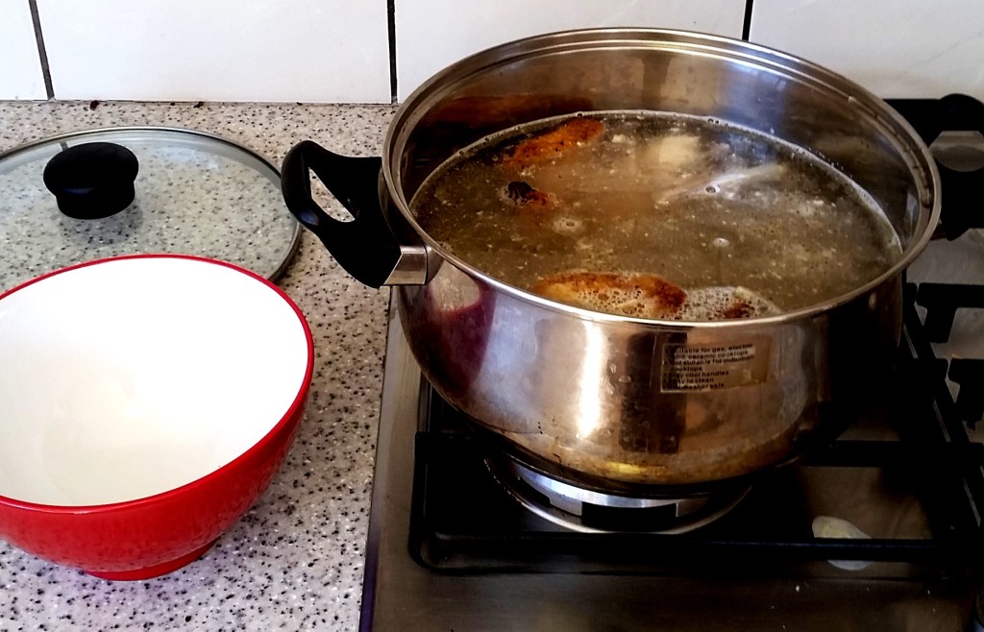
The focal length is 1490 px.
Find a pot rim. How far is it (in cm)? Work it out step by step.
Pixel: (693, 47)
Opposite edges: (394, 122), (937, 173)
Size in pixels = sqrt((937 - 394)**2 + (173 - 122)**2) = 545 px
Physical size ~ 28.5 cm
Distance = focal length * physical size / size in pixels = 1490 * 28.5 / 545 = 77.9 cm
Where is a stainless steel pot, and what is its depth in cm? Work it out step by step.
Pixel: (617, 359)
Opposite edges: (287, 202), (897, 309)
Size in pixels = sqrt((897 - 287)**2 + (309 - 202)**2) = 619 px
Physical size ~ 27.5 cm
Distance = focal length * physical size / size in pixels = 1490 * 27.5 / 619 = 66.2 cm
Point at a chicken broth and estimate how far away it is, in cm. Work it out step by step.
Pixel: (655, 214)
Opposite edges: (415, 195), (896, 238)
Size in pixels = sqrt((896 - 415)**2 + (238 - 195)**2) = 483 px
Physical size ~ 26.4 cm
Distance = focal length * physical size / size in pixels = 1490 * 26.4 / 483 = 81.4 cm
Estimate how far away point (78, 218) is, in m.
0.881
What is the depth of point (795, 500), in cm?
74.6
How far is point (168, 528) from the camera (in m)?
0.649
